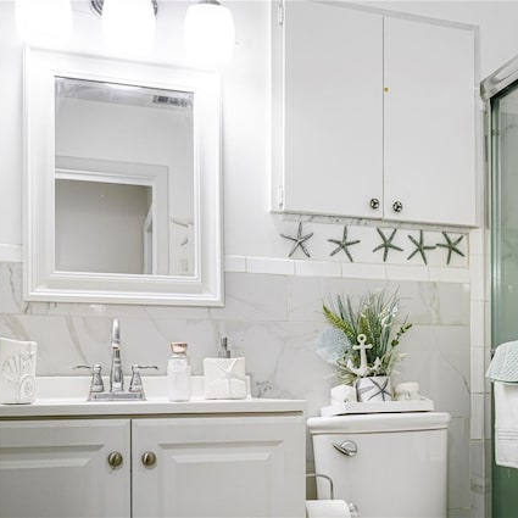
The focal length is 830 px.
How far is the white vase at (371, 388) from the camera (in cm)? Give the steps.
Edge pixels: (354, 387), (390, 387)
True size: about 10.1 cm
Apparent size = 390 - 354 = 36 px
Distance = focal length * true size / apparent size = 830 * 10.1 / 36 = 232.9 cm
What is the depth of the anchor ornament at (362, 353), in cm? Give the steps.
Edge pixels: (361, 333), (361, 377)
True size: about 12.6 cm
Apparent size = 377 - 333 = 44 px
Distance = focal length * true size / apparent size = 830 * 12.6 / 44 = 237.7 cm
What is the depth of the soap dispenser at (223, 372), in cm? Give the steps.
Edge pixels: (225, 336), (225, 399)
True size: about 16.0 cm
Apparent size = 399 - 336 = 63 px
Distance = focal length * true size / apparent size = 830 * 16.0 / 63 = 210.8 cm
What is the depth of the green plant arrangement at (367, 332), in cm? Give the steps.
Edge pixels: (323, 330), (410, 330)
True size: about 24.8 cm
Apparent size = 410 - 323 = 87 px
Distance = focal length * true size / apparent size = 830 * 24.8 / 87 = 236.6 cm
